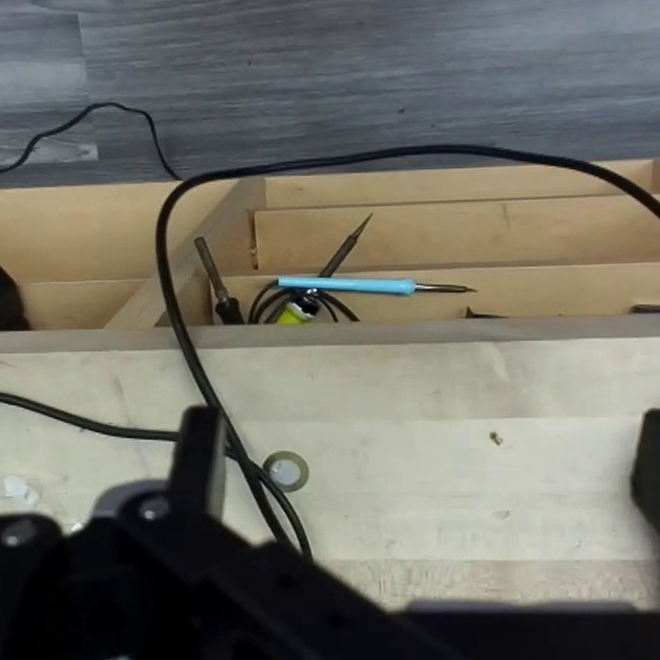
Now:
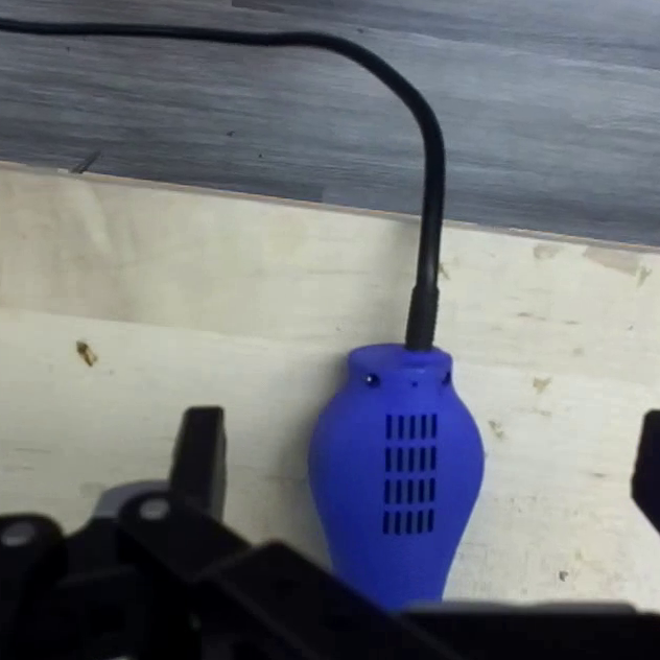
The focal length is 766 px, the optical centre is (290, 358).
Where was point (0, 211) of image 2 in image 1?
[441, 366]
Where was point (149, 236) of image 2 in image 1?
[533, 368]
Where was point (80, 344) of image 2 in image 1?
[492, 433]
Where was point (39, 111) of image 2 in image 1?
[233, 123]
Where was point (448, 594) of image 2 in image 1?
out of view
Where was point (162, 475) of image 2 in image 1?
[546, 502]
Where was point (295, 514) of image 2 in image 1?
[633, 516]
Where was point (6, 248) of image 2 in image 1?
[445, 386]
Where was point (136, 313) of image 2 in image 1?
[526, 412]
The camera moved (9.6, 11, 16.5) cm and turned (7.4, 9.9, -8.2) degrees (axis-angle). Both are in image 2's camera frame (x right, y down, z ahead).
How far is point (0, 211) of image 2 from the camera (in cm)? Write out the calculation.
Match in image 1: (441, 366)
Lens distortion: small
Without the rotation = (441, 366) rotated by (-7.4, -9.9, 8.2) degrees = (298, 476)
Parallax in x = 298 - 0 = 298 px
Pixels from centre = 298 - 290 = 8 px
Depth = (focal length × move right - pixels from centre × move ahead) / parallax = (766 × 9.6 - 8 × 16.5) / 298 = (7353.6 - 132) / 298 = 7221.6 / 298 = 24.2 cm
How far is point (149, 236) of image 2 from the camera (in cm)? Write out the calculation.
Match in image 1: (533, 368)
Lens distortion: small
Without the rotation = (533, 368) rotated by (-7.4, -9.9, 8.2) degrees = (385, 490)
Parallax in y = 490 - 236 = 254 px
Pixels from centre = 490 - 358 = 132 px
Depth = (focal length × move down - pixels from centre × move ahead) / parallax = (766 × 11 - 132 × 16.5) / 254 = (8426 - 2178) / 254 = 6248 / 254 = 24.6 cm
